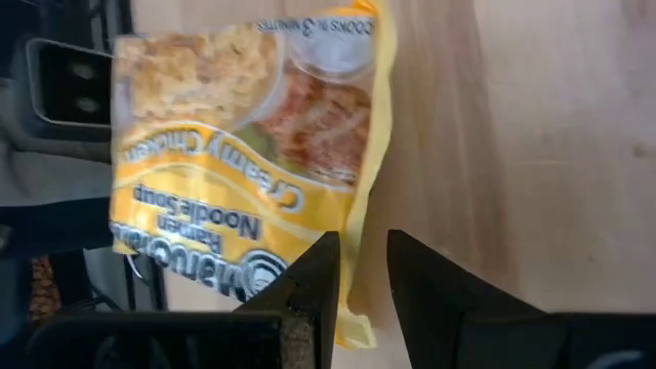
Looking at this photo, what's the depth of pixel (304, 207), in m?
0.109 metres

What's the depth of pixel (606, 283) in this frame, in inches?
3.5 inches

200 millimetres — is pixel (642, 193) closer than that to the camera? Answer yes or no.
Yes

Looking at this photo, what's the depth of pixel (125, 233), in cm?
15.3 centimetres

